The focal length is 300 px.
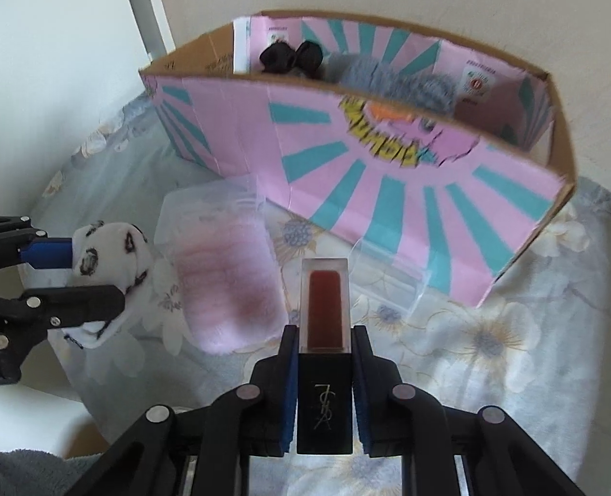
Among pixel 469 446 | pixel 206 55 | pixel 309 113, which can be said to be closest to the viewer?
pixel 469 446

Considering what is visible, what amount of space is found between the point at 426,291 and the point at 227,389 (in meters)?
0.127

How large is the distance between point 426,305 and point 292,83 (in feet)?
0.456

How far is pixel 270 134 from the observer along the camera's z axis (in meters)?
0.160

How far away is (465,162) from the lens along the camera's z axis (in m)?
0.103

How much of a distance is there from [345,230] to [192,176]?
0.149 m

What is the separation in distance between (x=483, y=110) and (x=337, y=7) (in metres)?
0.170

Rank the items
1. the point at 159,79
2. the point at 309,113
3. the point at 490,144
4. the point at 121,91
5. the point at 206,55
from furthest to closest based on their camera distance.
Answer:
the point at 121,91
the point at 206,55
the point at 159,79
the point at 309,113
the point at 490,144

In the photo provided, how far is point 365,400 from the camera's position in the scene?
0.080 metres

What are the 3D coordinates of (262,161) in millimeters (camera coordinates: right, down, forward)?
(-28, -56, 185)

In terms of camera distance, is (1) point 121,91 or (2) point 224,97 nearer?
(2) point 224,97

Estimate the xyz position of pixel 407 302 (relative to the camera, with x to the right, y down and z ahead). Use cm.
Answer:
(5.9, 3.1, 16.2)

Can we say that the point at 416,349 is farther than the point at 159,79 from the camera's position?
No

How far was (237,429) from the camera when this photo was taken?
0.066 meters

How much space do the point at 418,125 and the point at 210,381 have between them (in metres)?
0.165

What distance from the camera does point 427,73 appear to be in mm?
205

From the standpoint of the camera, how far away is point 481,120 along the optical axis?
0.210m

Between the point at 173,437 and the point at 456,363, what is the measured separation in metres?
0.141

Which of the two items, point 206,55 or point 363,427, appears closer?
point 363,427

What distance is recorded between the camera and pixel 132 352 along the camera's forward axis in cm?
16.2

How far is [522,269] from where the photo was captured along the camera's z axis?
0.528 ft

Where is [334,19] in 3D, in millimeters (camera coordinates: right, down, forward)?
(24, -219, 220)

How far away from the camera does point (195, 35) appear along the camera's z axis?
0.335 meters
